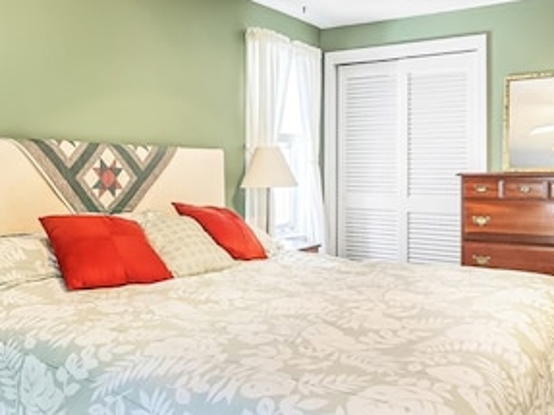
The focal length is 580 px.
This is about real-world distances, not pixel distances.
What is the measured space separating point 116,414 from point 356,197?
157 inches

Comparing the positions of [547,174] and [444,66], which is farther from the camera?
[444,66]

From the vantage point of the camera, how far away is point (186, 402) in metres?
1.40

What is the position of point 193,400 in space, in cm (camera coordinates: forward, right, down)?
(139, -19, 45)

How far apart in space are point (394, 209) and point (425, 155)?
0.55 metres

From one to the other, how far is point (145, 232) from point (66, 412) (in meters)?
1.24

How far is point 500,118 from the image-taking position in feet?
14.8

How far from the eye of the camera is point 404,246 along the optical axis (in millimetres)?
5048

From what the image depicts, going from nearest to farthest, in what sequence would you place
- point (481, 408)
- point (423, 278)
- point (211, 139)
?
1. point (481, 408)
2. point (423, 278)
3. point (211, 139)

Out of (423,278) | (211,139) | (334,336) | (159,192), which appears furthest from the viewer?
(211,139)

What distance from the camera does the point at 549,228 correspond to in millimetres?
3906

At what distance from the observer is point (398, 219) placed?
506cm

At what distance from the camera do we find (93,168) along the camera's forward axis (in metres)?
3.07

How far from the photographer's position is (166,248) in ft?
9.05

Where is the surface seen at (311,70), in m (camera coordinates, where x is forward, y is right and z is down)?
(5.06, 0.31, -1.23)

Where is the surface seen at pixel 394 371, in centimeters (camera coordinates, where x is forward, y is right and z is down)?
(143, 28, 39)

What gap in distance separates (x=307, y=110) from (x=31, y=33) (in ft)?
8.61

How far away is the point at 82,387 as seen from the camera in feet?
5.31

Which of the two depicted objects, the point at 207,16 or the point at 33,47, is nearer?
the point at 33,47

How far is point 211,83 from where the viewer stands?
13.3 feet

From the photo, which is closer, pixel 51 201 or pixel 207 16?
pixel 51 201

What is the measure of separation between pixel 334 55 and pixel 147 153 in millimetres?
2482

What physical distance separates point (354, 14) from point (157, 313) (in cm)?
359
